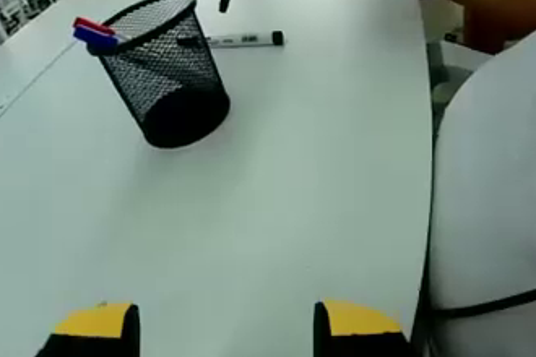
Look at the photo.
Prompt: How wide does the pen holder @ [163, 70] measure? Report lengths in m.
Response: 0.073

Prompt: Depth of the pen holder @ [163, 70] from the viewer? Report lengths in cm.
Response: 23.0

